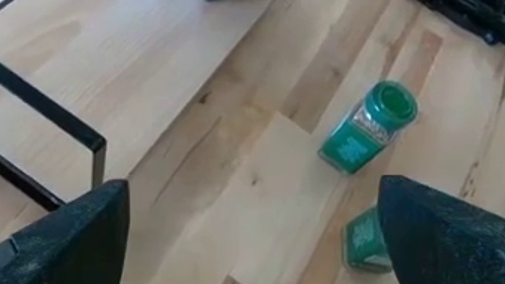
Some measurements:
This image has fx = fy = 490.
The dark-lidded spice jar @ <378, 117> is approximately 44mm in width.
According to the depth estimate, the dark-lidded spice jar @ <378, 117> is 425mm from the camera.
